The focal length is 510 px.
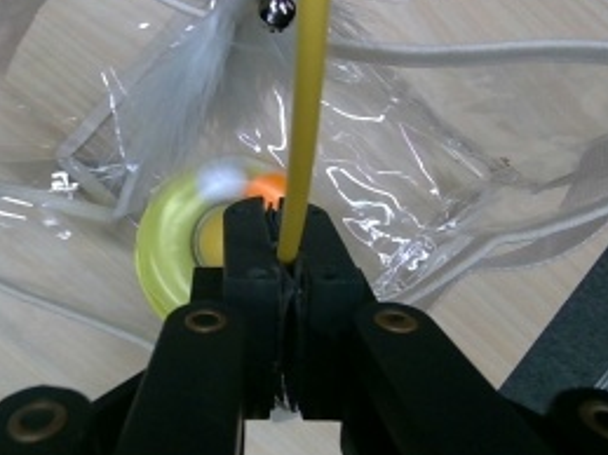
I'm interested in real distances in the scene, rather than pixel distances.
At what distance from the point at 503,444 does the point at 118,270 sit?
1.030ft

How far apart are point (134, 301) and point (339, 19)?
0.798 ft

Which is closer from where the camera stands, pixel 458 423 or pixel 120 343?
pixel 458 423

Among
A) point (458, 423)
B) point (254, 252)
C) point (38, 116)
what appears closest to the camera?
point (458, 423)

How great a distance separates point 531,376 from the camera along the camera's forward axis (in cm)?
111.9

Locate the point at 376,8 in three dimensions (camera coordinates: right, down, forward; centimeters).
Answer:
(5.0, -15.7, 36.9)

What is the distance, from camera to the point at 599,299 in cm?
114.2

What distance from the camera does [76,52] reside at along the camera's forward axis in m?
0.322

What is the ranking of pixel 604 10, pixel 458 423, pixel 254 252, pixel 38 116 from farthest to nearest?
pixel 604 10, pixel 38 116, pixel 254 252, pixel 458 423

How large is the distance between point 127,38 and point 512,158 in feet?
0.927

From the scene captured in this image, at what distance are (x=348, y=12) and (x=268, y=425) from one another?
295 millimetres

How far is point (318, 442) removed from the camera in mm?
365

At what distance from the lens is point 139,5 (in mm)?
329

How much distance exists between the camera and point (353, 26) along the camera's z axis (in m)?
0.365

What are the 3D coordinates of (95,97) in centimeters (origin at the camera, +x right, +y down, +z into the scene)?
(-14.1, -8.8, 32.5)

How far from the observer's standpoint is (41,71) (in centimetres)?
31.7

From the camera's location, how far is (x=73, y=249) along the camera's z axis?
326 mm

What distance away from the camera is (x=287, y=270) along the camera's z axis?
92 mm

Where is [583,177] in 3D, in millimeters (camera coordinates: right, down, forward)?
(111, -21, 224)

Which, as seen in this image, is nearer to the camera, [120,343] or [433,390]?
[433,390]

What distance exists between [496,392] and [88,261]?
314mm

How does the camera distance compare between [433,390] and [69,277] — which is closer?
[433,390]

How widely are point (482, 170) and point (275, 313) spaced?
1.083 feet
